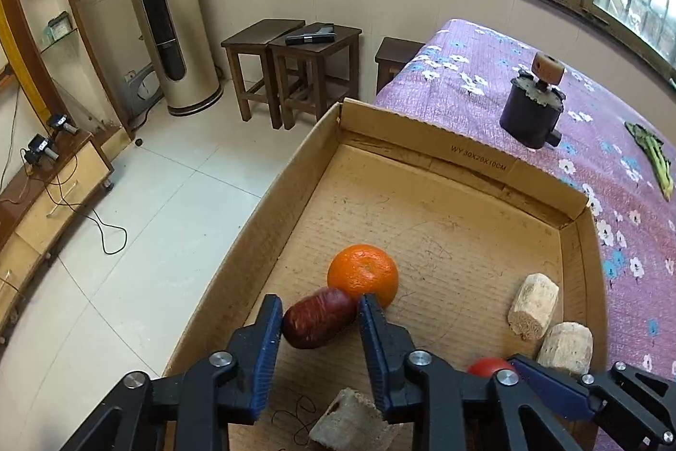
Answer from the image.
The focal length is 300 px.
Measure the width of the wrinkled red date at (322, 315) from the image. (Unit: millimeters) 19mm.
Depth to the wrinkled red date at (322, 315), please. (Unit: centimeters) 10.9cm.
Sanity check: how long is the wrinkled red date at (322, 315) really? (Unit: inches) 1.2in.
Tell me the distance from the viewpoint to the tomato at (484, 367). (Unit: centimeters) 10.7cm.
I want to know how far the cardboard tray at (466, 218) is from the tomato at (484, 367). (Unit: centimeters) 10.2cm.
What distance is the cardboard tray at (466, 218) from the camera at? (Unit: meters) 0.178m.
